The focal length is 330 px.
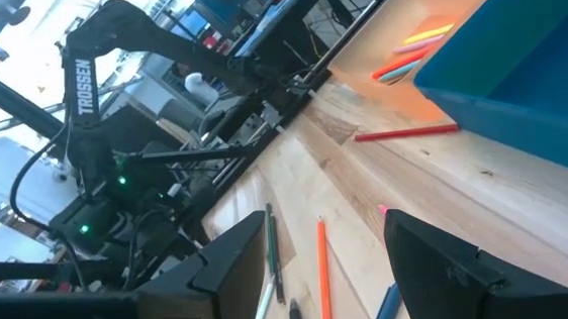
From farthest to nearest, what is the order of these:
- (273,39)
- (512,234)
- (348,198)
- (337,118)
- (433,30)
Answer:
(273,39) → (337,118) → (433,30) → (348,198) → (512,234)

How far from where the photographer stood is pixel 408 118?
0.394m

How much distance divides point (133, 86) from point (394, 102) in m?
3.932

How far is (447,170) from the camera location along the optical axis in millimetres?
294

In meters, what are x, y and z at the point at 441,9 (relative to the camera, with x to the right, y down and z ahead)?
(0.248, -0.236, 0.510)

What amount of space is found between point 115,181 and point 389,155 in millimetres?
398

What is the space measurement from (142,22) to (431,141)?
20.02 inches

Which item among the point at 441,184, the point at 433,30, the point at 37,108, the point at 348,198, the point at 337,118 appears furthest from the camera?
the point at 37,108

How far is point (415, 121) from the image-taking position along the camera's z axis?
0.378m

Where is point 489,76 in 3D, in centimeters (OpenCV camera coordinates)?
(19.0, -7.7, 29.7)

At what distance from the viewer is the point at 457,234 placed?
24.3 centimetres

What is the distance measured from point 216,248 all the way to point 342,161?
387 millimetres

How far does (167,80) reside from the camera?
384.9 centimetres

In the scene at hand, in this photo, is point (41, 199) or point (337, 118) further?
point (41, 199)

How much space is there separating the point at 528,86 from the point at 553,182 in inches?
4.29

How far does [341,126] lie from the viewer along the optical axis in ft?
1.731

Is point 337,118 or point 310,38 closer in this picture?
point 337,118

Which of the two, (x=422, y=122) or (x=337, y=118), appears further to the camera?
(x=337, y=118)

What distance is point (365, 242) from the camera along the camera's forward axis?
1.028 feet

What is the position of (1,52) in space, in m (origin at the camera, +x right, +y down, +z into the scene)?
(-2.950, -1.113, 3.528)

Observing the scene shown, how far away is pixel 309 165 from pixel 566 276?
1.228ft

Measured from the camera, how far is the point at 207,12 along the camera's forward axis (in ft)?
4.465

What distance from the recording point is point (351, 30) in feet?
2.557
